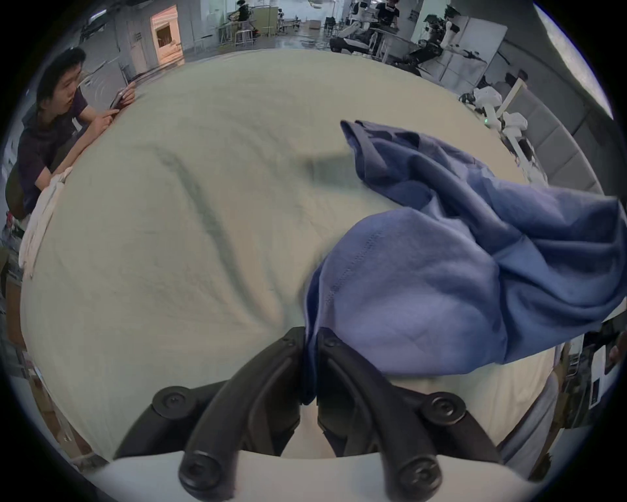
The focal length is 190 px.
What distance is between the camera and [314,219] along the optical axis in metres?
0.15

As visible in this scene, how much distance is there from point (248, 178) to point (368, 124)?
6.03 inches

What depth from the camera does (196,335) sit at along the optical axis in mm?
110

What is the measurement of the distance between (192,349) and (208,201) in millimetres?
127

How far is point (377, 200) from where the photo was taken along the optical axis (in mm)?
171

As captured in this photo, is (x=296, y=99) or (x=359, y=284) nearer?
(x=359, y=284)

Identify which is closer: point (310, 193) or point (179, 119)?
point (310, 193)

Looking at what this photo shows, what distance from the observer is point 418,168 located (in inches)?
6.64

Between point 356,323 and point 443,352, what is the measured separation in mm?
89

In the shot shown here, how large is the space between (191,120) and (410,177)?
32.0 centimetres

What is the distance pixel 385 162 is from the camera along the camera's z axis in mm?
170

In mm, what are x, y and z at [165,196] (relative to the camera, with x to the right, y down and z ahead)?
(-154, -57, 147)

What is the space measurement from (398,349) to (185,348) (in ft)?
0.53

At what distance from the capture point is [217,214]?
0.478 ft

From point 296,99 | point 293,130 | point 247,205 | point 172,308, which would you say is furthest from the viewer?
point 296,99

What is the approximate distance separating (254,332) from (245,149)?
18.1 centimetres

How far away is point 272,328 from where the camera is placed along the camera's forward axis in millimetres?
122

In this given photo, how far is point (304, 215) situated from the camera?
0.507 ft

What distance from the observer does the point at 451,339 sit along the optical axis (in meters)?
0.12

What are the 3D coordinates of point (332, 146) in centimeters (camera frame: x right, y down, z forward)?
(2.1, -12.1, 19.1)

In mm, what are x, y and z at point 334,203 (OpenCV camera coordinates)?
(19, -44, 163)

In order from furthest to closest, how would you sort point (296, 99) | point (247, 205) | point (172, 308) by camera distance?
1. point (296, 99)
2. point (247, 205)
3. point (172, 308)
